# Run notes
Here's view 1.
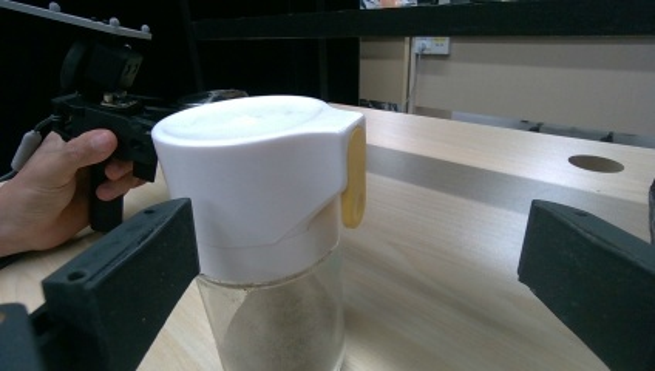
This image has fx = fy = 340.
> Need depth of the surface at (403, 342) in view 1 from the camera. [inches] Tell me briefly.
About 7.4 inches.
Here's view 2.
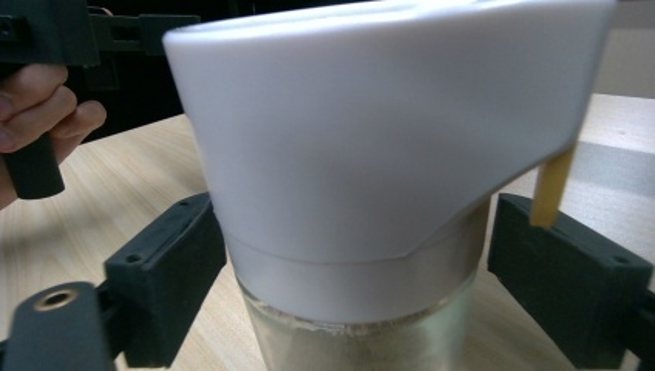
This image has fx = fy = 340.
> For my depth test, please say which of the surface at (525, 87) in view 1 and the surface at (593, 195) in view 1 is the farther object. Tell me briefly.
The surface at (525, 87) in view 1 is deeper.
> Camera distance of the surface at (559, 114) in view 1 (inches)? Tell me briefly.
It's 57.3 inches away.
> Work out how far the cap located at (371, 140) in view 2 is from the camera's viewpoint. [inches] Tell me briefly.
It's about 2.0 inches away.
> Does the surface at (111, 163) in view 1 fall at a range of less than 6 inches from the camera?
No.
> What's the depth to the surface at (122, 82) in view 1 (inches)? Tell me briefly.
I'd estimate 11.5 inches.
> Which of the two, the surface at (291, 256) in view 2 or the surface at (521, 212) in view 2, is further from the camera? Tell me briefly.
The more distant is the surface at (521, 212) in view 2.
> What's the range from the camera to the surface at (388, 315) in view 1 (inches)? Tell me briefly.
Around 8.1 inches.
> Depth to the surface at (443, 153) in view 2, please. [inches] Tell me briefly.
2.1 inches from the camera.
